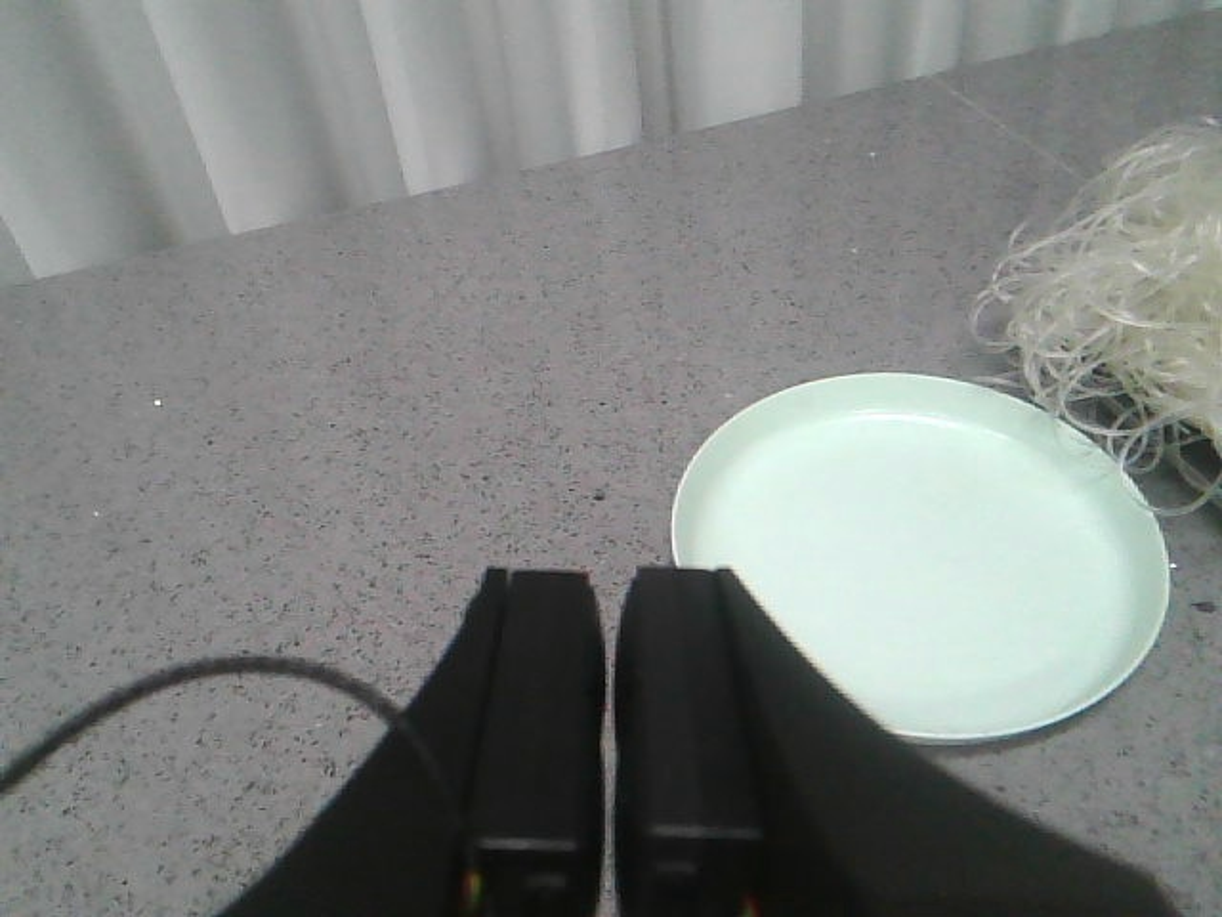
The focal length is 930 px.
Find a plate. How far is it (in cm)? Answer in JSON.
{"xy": [951, 553], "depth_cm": 38.0}
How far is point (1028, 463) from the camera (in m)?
0.41
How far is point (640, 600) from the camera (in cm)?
10.8
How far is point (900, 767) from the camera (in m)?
0.07
